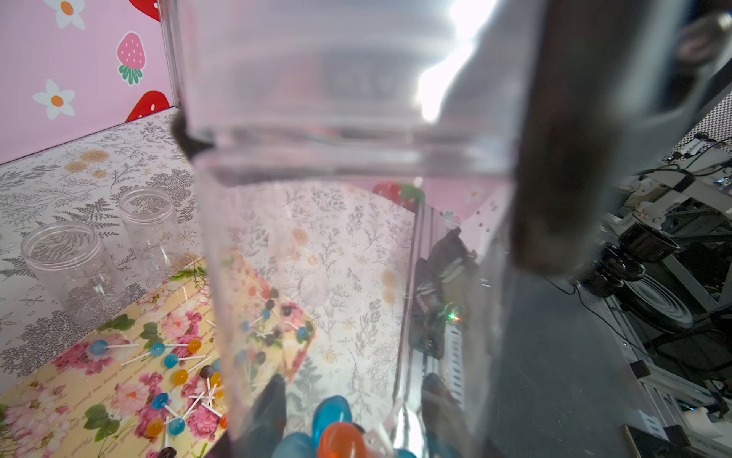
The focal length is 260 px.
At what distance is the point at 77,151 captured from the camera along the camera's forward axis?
48.1 cm

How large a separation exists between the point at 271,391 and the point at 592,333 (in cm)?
67.3

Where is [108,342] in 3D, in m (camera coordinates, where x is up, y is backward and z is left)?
(-0.116, -0.301, 0.293)

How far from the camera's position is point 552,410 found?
41.3cm

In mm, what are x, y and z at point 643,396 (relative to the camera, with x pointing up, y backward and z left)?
(-285, -490, -552)

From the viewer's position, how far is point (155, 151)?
542 millimetres

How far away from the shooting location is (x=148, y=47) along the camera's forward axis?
579mm

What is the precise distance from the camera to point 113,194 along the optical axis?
44.2cm

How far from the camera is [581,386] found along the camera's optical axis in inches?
18.13

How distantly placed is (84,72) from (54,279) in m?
0.398

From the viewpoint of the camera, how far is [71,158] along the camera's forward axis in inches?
18.38

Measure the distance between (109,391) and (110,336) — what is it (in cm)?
6.1

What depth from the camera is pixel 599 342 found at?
0.550m

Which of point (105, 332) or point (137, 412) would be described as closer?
point (137, 412)

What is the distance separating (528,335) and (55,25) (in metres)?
0.989

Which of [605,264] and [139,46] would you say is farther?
[605,264]

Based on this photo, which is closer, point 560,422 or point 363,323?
point 363,323
